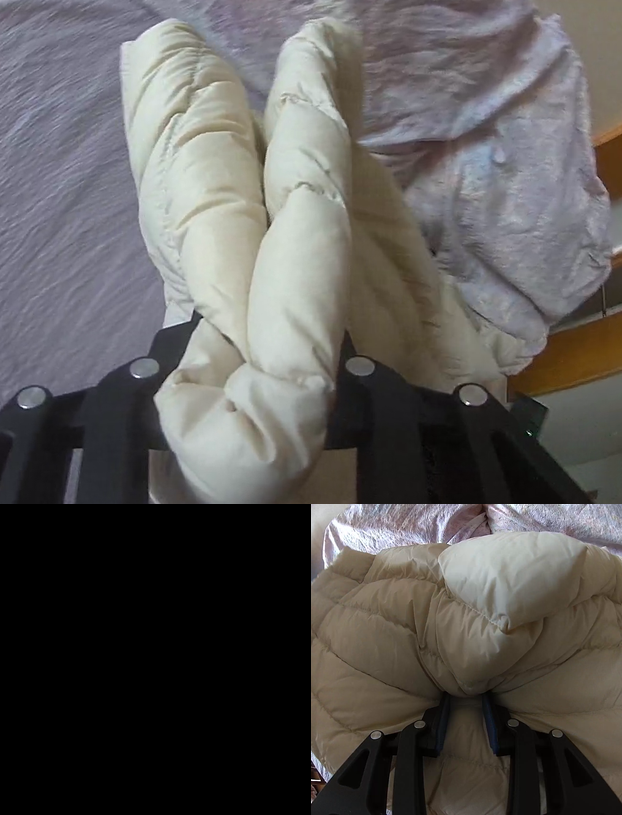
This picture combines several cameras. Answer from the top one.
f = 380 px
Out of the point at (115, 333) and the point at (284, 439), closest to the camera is the point at (284, 439).
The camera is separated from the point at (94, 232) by 188 millimetres.
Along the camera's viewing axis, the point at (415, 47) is 334 millimetres out.
